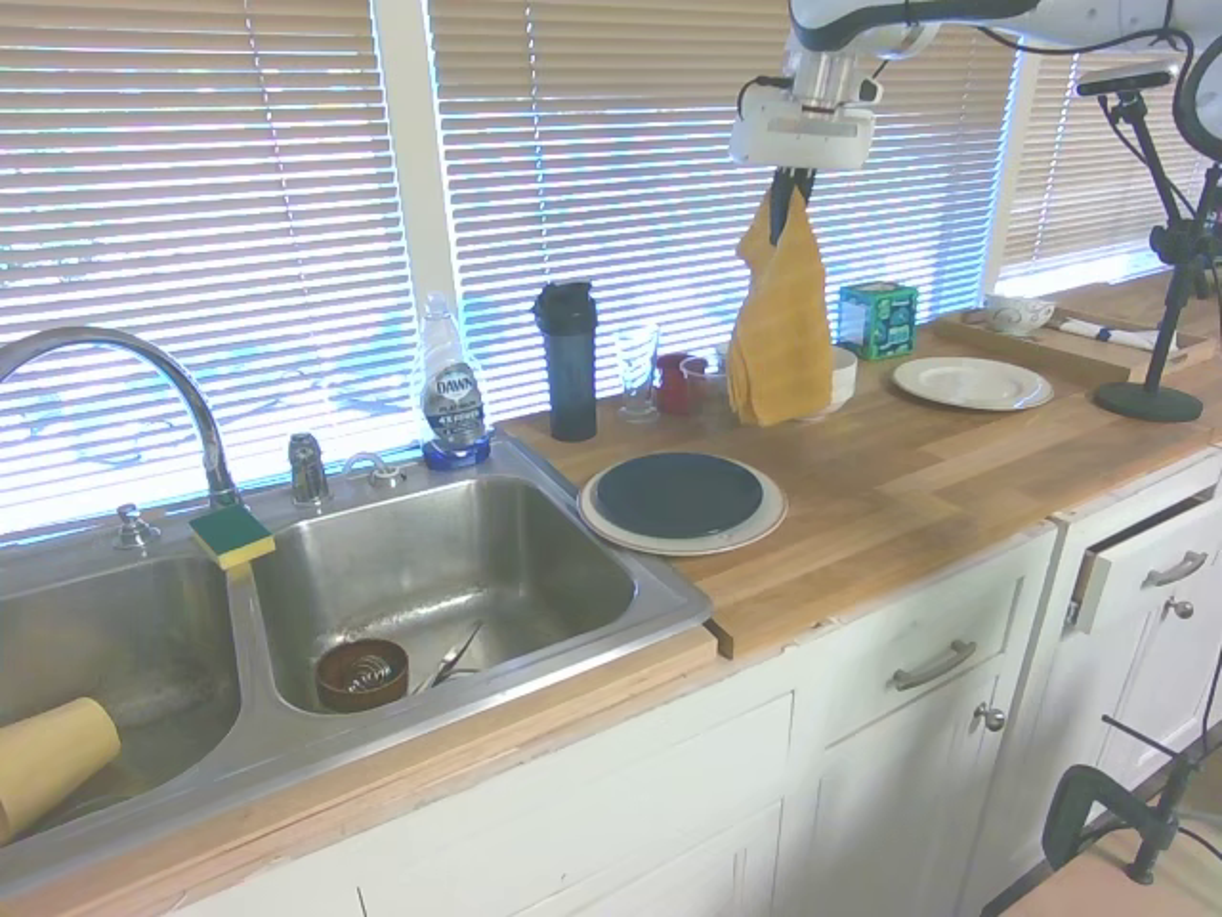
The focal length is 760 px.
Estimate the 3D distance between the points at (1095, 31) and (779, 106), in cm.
33.5
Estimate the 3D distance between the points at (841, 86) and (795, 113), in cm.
5.7
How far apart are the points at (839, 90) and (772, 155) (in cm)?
10.0
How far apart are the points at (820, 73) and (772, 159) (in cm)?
10.3
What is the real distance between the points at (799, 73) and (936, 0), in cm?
22.3
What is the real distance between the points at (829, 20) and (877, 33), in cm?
6.0
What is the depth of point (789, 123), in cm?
91.1
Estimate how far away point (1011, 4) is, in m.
0.637
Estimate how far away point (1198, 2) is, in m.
0.567
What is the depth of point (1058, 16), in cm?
63.5
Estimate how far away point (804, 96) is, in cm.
88.8
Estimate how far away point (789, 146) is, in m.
0.923
